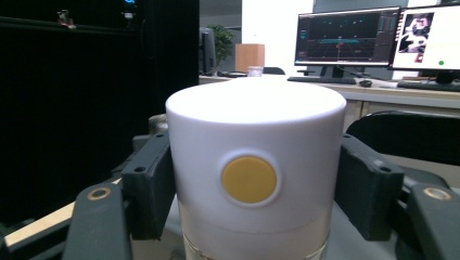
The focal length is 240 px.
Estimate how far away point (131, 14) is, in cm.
147.3
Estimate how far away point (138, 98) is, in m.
1.582
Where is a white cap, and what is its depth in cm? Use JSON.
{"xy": [255, 163], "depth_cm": 6.4}
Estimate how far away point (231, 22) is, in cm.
418.2
